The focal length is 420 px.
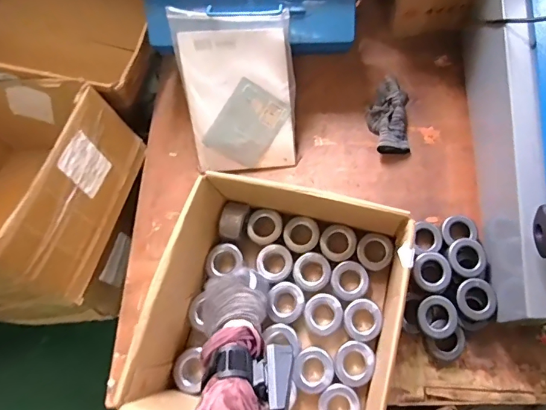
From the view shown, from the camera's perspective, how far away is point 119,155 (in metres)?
0.786

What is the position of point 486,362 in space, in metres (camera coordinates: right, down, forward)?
(0.343, 0.251, 0.660)

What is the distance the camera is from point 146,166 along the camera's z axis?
839mm

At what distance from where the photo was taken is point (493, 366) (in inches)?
25.83

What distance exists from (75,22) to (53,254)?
48.8 cm

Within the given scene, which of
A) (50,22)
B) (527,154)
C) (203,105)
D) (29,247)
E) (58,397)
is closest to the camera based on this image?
(527,154)

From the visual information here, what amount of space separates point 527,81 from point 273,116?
41.9cm

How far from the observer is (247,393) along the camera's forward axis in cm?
44.3

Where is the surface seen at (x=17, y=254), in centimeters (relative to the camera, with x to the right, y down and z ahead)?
(-32.7, 5.9, 63.2)

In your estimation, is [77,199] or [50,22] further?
[50,22]

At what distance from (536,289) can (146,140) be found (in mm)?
713

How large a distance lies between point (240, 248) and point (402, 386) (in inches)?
13.47

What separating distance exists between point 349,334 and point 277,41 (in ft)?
1.603

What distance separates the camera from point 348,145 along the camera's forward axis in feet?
2.589

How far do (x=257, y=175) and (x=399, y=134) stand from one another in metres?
0.277

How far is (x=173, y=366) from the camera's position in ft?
2.313

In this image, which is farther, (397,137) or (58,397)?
(58,397)

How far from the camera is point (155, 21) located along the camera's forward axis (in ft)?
2.341

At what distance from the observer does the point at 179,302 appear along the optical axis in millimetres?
678

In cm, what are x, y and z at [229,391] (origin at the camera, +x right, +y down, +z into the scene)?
(-3.6, 17.4, 43.8)

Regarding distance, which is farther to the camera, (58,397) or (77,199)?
(58,397)

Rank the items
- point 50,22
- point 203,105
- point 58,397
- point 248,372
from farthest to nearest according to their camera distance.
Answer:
1. point 58,397
2. point 50,22
3. point 203,105
4. point 248,372

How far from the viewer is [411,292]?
27.45 inches
